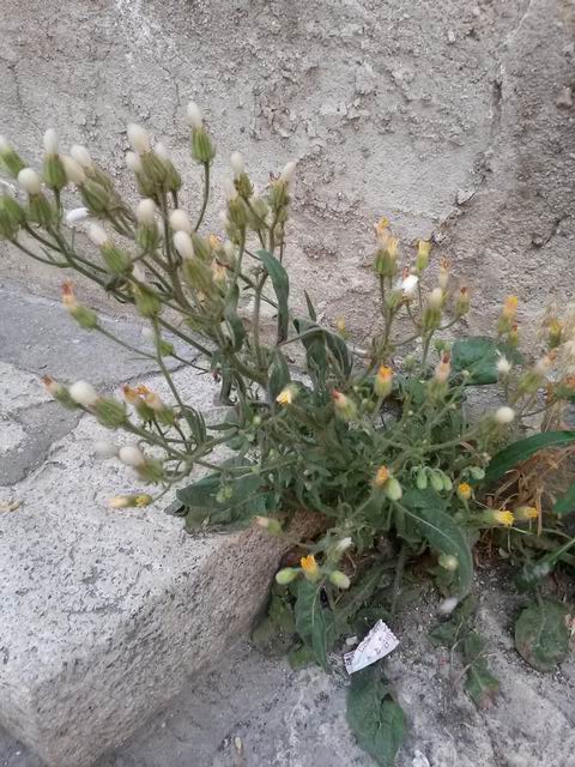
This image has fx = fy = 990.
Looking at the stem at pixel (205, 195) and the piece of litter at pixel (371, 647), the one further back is the piece of litter.
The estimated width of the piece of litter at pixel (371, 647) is 1.8 cm.
